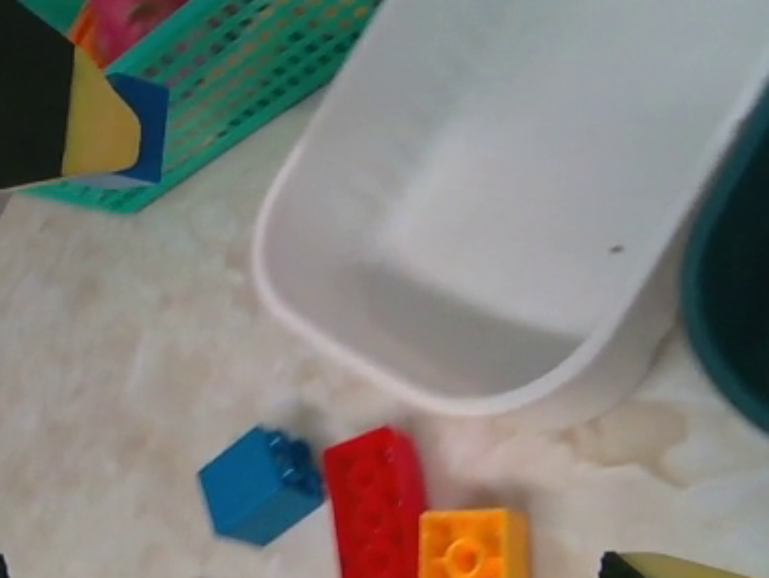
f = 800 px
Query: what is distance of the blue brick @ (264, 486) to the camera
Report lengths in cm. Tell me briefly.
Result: Around 32.1cm.
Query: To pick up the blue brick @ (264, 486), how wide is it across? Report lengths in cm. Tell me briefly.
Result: Somewhere near 5.1cm.
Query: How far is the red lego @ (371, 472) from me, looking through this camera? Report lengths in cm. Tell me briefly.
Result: About 30.7cm.
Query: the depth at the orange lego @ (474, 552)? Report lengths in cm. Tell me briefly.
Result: 27.1cm.
